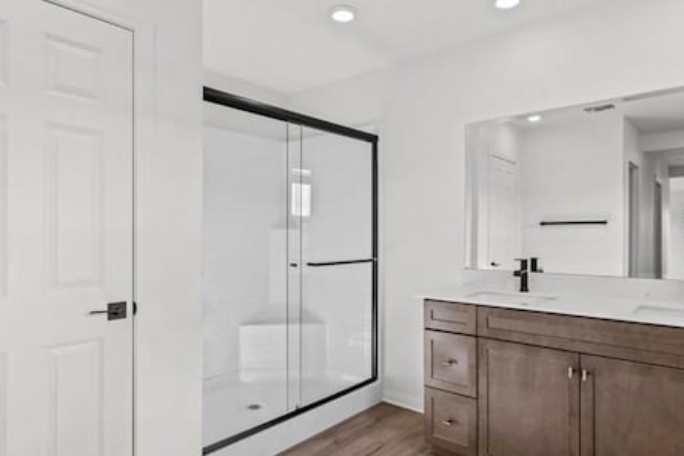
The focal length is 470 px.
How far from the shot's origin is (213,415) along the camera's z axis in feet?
8.31

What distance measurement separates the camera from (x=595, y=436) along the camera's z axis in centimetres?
200

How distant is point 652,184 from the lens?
2.43 meters

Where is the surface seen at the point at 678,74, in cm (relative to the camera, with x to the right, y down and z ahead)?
(168, -76, 229)

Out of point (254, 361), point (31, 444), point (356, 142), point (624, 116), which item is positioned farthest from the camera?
point (356, 142)

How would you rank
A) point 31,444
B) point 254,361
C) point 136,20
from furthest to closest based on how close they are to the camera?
point 254,361
point 136,20
point 31,444

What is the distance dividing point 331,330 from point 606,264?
1854mm

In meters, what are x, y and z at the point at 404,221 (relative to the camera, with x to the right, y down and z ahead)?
(0.47, -0.05, 3.47)

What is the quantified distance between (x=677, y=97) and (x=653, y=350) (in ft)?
4.30

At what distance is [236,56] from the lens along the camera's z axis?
350cm

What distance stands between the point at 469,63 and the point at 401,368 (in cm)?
222

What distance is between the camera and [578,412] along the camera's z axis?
2054 mm

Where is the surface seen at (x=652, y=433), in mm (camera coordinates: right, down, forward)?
(1277, 846, 1845)

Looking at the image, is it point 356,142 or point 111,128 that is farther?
point 356,142

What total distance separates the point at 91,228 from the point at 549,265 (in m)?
2.40

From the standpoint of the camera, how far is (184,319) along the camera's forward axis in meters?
2.15

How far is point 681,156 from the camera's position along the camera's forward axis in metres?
2.35

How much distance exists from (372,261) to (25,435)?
7.91 ft

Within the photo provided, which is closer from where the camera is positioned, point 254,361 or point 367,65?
point 254,361

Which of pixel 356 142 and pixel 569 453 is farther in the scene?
pixel 356 142

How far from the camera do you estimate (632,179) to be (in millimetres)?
2468

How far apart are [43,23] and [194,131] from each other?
67 cm

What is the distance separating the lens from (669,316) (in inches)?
80.1
